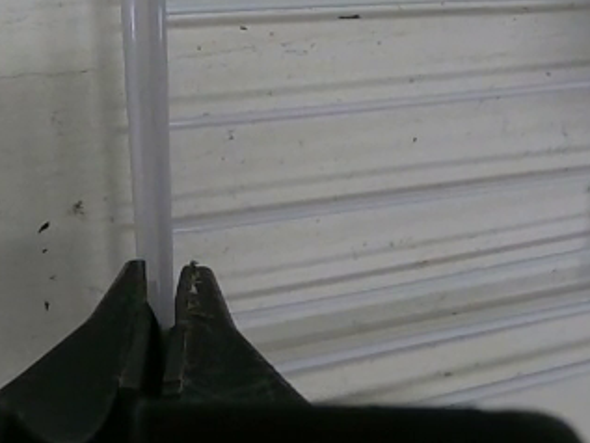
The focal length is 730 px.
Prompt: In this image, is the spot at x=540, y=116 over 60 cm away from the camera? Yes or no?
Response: no

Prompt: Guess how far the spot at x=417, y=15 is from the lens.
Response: around 24 cm

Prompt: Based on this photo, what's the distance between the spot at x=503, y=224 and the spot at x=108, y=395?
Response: around 23 cm

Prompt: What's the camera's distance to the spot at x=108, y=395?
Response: around 8 cm

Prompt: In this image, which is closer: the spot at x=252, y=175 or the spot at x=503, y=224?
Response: the spot at x=252, y=175

